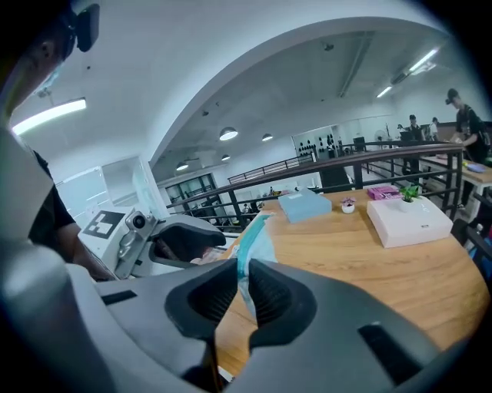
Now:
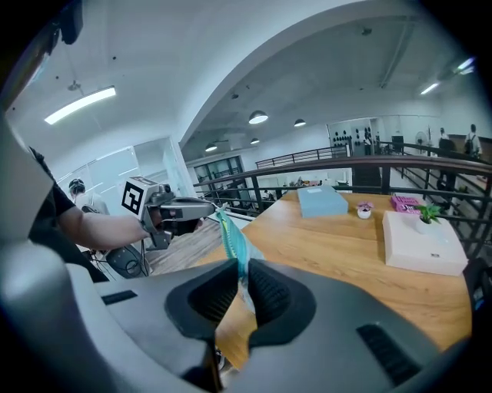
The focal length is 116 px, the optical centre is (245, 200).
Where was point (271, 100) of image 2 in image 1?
[239, 117]
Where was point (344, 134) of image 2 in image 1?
[309, 144]
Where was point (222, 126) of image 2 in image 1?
[192, 144]
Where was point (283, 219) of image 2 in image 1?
[270, 228]
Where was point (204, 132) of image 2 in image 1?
[175, 151]
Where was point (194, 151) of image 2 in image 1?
[165, 171]
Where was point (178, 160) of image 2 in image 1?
[149, 180]
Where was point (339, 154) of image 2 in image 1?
[306, 162]
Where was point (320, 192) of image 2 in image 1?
[301, 196]
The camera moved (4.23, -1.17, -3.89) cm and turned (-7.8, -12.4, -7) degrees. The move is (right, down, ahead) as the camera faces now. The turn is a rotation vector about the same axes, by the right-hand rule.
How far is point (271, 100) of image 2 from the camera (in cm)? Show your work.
Match in image 1: (239, 117)
Lens distortion: too large to triangulate
Depth ≈ 356.2 cm
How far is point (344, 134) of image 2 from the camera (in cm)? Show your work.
Match in image 1: (309, 144)
Lens distortion: too large to triangulate
Depth ≈ 448.5 cm
